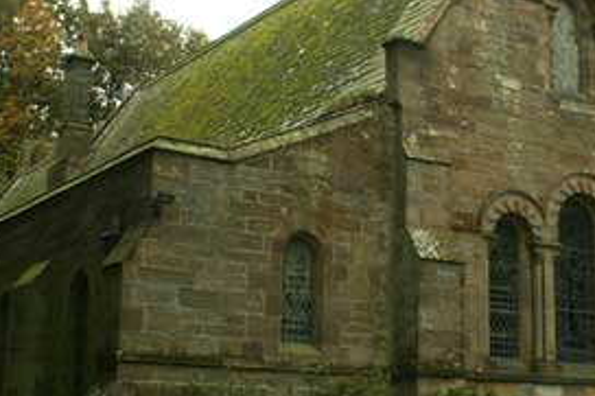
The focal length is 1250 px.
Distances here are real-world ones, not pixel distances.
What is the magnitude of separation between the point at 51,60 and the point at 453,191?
102ft

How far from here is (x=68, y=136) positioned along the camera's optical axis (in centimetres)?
3777

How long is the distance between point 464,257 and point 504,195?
5.29 feet

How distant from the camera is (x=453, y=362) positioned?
22016mm

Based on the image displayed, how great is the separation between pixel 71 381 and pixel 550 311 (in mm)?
9016

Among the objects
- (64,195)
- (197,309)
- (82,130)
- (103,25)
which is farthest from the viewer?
(103,25)

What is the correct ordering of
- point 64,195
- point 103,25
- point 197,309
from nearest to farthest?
point 197,309 → point 64,195 → point 103,25

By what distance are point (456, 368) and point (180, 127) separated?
13.4 meters

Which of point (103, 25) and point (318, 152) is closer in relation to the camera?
point (318, 152)

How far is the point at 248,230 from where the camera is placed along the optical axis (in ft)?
69.5

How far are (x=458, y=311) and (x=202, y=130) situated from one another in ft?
35.1

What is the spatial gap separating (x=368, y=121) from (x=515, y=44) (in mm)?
4036

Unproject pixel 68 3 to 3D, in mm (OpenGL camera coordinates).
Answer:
(-9702, 8321, -54296)

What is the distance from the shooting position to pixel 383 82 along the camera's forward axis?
77.6 ft

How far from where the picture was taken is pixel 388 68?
916 inches

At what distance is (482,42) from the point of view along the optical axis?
24.4 meters

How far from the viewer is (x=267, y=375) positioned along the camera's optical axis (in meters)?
20.9

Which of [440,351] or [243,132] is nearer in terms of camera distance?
[440,351]

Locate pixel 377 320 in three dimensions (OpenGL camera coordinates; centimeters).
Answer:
(142, -217, -2236)

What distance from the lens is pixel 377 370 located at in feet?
72.4

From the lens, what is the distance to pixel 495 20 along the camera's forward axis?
24.7 metres

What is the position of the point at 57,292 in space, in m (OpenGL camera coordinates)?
(-4.47, -1.75, -24.20)

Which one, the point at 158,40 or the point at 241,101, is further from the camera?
the point at 158,40
